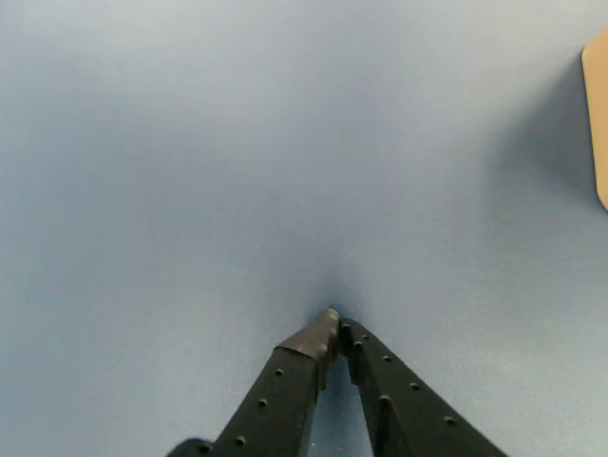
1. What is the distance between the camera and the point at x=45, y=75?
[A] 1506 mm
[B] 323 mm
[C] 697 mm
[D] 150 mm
[D] 150 mm
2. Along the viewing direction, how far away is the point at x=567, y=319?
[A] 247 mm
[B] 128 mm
[B] 128 mm
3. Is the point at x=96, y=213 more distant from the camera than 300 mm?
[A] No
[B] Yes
[A] No
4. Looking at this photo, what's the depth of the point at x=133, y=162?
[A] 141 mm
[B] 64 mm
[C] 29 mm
[A] 141 mm
